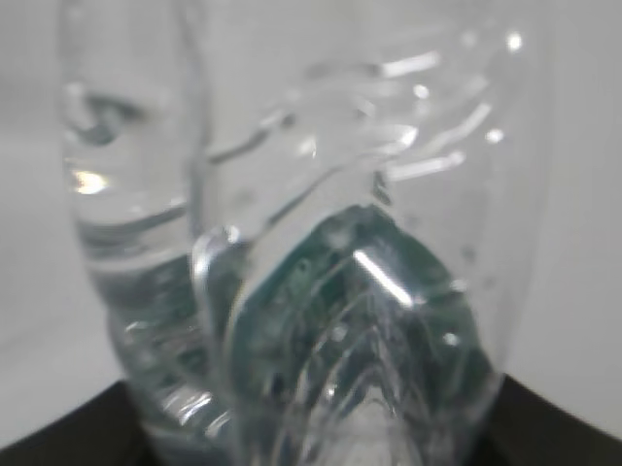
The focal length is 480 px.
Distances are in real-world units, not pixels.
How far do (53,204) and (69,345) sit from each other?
9.2cm

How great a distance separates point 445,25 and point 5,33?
0.926 ft

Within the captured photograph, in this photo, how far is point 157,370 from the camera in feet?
0.277

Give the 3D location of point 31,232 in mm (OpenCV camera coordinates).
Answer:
(-162, 10, 276)

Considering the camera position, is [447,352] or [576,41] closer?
[447,352]

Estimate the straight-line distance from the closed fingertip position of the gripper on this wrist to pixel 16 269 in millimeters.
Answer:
219

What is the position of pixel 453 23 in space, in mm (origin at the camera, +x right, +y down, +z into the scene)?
(102, -140, 350)

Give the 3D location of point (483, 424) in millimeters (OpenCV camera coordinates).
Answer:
(24, 30, 68)

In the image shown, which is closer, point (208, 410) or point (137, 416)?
point (137, 416)

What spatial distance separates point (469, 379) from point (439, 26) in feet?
1.057

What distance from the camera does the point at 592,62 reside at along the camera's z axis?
0.333 meters

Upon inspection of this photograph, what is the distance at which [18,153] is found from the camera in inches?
10.45

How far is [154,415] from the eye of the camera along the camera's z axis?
0.070 metres

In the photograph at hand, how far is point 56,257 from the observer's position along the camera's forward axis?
296mm

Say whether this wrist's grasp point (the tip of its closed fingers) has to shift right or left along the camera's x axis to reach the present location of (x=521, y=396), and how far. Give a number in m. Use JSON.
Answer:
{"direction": "right", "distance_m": 0.034}

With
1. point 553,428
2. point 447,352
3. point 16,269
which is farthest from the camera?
point 16,269

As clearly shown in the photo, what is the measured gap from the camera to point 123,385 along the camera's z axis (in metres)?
0.079

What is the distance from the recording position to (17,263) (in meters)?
0.267

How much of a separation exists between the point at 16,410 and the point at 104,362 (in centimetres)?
7.8

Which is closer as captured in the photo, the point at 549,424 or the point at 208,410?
the point at 549,424

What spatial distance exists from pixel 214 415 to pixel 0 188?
21.9 centimetres

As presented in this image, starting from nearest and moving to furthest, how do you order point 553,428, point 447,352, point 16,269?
point 553,428 < point 447,352 < point 16,269

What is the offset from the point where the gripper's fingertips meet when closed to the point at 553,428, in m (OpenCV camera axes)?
(0.034, 0.004, -0.055)

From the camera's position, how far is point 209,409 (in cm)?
9.7

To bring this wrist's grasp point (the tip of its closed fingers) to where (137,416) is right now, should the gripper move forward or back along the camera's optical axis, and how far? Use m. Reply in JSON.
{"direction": "back", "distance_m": 0.052}

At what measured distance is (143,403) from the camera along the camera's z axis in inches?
2.90

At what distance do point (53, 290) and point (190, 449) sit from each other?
0.832 ft
